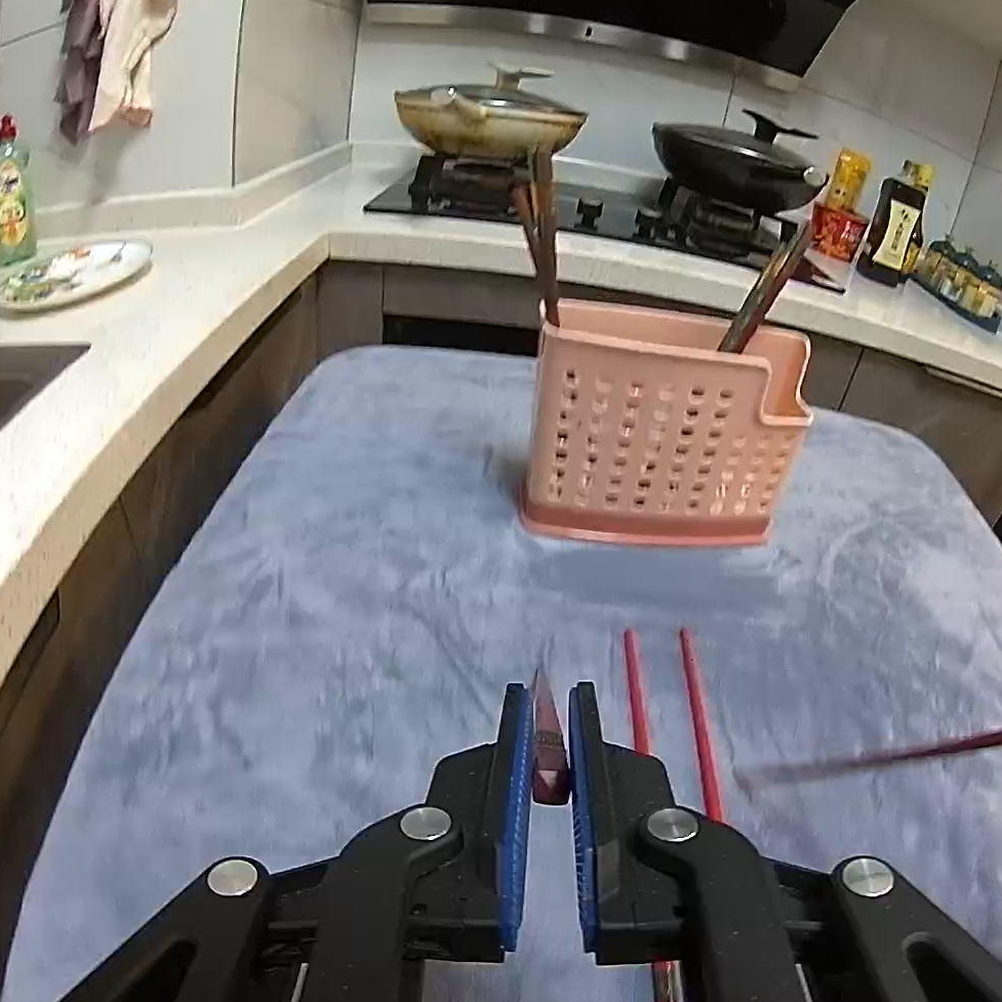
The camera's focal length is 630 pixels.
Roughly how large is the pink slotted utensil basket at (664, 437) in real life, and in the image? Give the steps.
True size ≈ 15.9 cm
Edge pixels: (656, 545), (684, 315)
Apparent size = sqrt((684 - 656)^2 + (545 - 315)^2) = 232 px
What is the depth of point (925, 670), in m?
0.373
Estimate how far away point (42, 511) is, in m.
0.275
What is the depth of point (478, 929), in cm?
6.3
